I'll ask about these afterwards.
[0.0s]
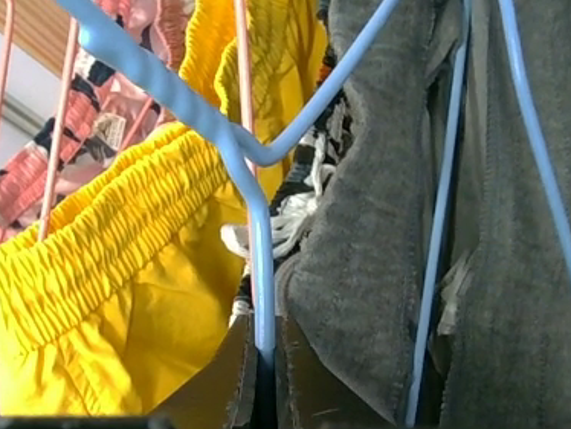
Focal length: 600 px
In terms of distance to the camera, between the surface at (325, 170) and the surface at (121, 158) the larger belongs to the surface at (121, 158).
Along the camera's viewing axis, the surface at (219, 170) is 13.7in out.
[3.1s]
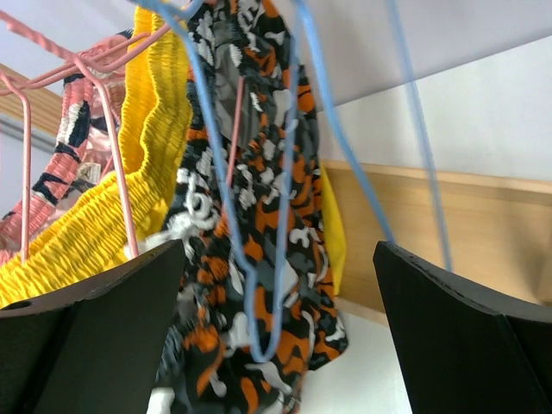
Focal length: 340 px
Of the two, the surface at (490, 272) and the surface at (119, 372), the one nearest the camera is the surface at (119, 372).
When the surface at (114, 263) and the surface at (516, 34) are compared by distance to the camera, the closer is the surface at (114, 263).
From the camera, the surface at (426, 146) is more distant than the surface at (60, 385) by 20.2in.
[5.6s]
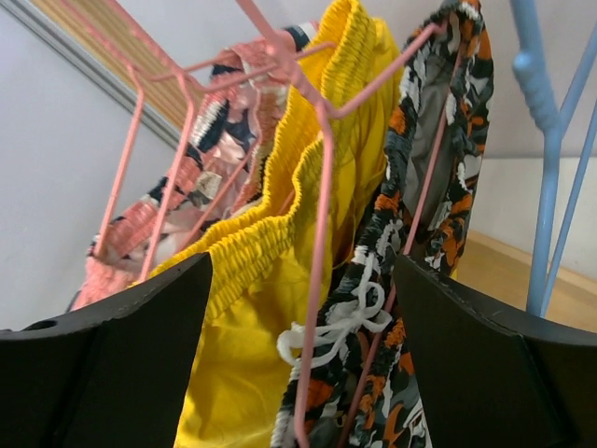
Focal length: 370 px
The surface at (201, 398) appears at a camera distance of 9.9in.
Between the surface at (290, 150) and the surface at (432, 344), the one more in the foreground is the surface at (432, 344).
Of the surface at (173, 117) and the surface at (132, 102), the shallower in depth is the surface at (173, 117).
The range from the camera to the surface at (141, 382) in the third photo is 3.2in.
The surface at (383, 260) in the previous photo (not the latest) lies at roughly 5.7in from the camera.
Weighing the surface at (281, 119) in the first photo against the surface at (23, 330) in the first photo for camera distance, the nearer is the surface at (23, 330) in the first photo.
